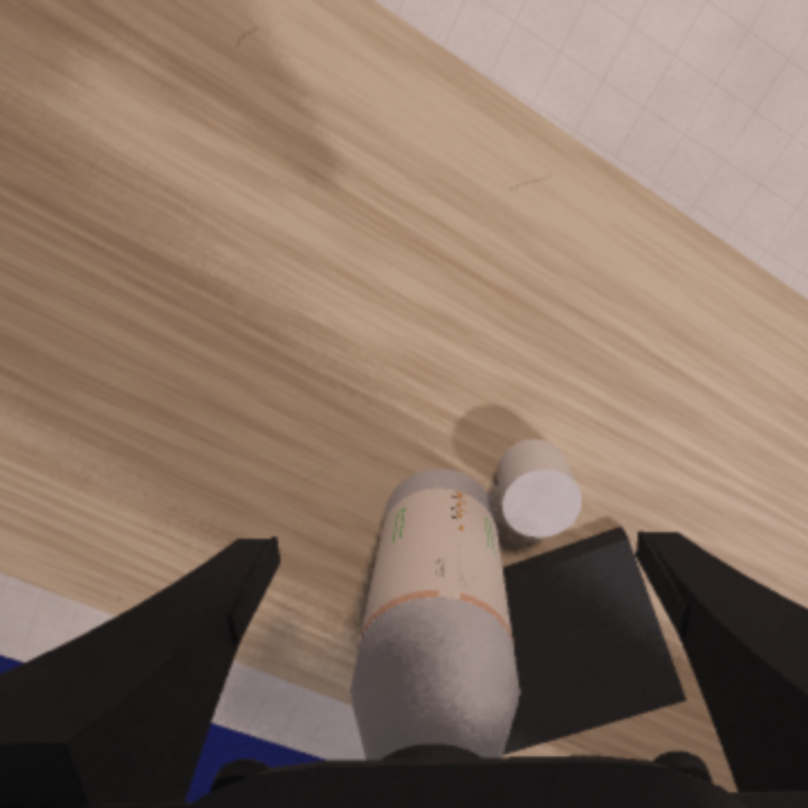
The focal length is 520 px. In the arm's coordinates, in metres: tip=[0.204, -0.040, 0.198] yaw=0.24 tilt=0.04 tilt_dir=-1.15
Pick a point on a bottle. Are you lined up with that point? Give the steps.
Bottle: at (436, 627)
Going straight down, the gripper lands at: (453, 376)
Offset right in the picture ≈ -0.005 m
Offset up in the picture ≈ -0.038 m
Picture right, in the arm's axes = (cos(yaw), sin(yaw)) = (cos(0.24), sin(0.24)) = (0.971, 0.238)
Picture up, in the arm's axes = (-sin(yaw), cos(yaw)) = (-0.238, 0.971)
Move = offset right × picture right + offset up × picture up = -0.005 × (0.971, 0.238) + (-0.038) × (-0.238, 0.971) = (0.004, -0.038) m
New position = tip + move = (0.204, -0.040) + (0.004, -0.038) = (0.208, -0.078) m
Length of the move = √(0.004² + (-0.038)²) = 0.038 m
Lined up (within 0.02 m)? 0.038 ≥ 0.02, so no
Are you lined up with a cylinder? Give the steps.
Cylinder: at (537, 488)
Going straight down, the gripper lands at: (453, 376)
Offset right in the picture ≈ 0.029 m
Offset up in the picture ≈ -0.033 m
Picture right, in the arm's axes = (cos(yaw), sin(yaw)) = (cos(0.24), sin(0.24)) = (0.971, 0.238)
Picture up, in the arm's axes = (-sin(yaw), cos(yaw)) = (-0.238, 0.971)
Move = offset right × picture right + offset up × picture up = 0.029 × (0.971, 0.238) + (-0.033) × (-0.238, 0.971) = (0.036, -0.025) m
New position = tip + move = (0.204, -0.040) + (0.036, -0.025) = (0.240, -0.065) m
Length of the move = √(0.036² + (-0.025)²) = 0.044 m
Lined up (within 0.02 m)? 0.044 ≥ 0.02, so no
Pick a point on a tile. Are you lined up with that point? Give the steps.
Tile: at (584, 640)
Going straight down, the gripper lands at: (453, 376)
Offset right in the picture ≈ 0.056 m
Offset up in the picture ≈ -0.121 m
Picture right, in the arm's axes = (cos(yaw), sin(yaw)) = (cos(0.24), sin(0.24)) = (0.971, 0.238)
Picture up, in the arm's axes = (-sin(yaw), cos(yaw)) = (-0.238, 0.971)
Move = offset right × picture right + offset up × picture up = 0.056 × (0.971, 0.238) + (-0.121) × (-0.238, 0.971) = (0.083, -0.104) m
New position = tip + move = (0.204, -0.040) + (0.083, -0.104) = (0.287, -0.144) m
Length of the move = √(0.083² + (-0.104)²) = 0.133 m
Lined up (within 0.02 m)? 0.133 ≥ 0.02, so no
